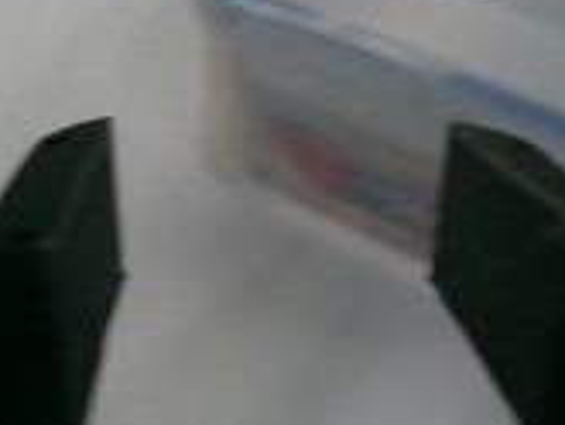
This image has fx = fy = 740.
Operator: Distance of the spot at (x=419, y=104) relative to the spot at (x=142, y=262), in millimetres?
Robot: 80 millimetres.
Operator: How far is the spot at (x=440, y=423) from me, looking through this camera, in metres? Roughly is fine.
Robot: 0.17 metres.
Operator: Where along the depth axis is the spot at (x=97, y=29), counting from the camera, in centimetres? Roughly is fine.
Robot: 23 centimetres.
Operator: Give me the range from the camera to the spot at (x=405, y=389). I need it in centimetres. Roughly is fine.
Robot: 17 centimetres.
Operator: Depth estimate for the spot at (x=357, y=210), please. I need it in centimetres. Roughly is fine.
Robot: 19 centimetres.
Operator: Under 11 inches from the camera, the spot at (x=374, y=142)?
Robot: Yes.
